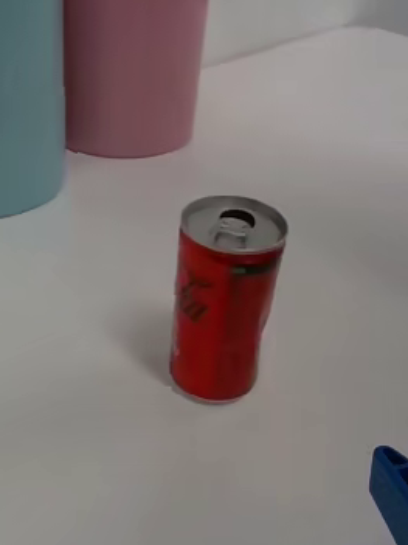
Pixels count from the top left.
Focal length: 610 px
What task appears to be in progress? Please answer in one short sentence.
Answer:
The gripper appears to be approaching an item on the white surface, possibly to pick it up.
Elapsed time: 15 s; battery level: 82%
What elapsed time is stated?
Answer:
15 seconds
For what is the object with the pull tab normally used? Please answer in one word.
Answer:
Drinking
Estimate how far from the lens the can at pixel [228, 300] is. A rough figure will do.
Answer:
29 centimeters
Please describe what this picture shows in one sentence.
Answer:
A small red can with an opened silver top stands on a white surface, with a pink container and a light blue container behind it and part of a blue object at the lower right edge.
